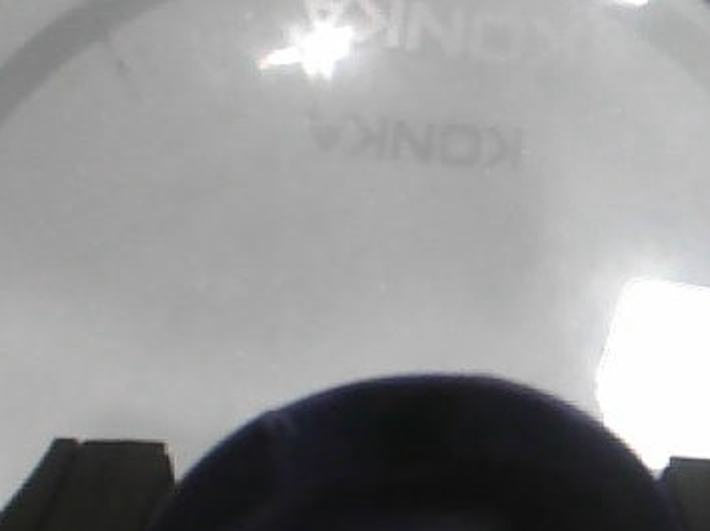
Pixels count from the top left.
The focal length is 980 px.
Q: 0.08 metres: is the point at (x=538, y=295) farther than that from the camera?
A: Yes.
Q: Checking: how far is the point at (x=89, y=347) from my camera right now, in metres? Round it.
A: 0.17 metres.
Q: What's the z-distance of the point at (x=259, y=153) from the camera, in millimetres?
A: 159 millimetres.
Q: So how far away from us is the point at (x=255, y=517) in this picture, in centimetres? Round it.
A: 9 centimetres.
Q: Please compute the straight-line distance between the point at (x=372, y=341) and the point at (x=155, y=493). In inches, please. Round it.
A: 3 inches.
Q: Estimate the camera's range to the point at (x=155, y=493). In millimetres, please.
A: 98 millimetres.
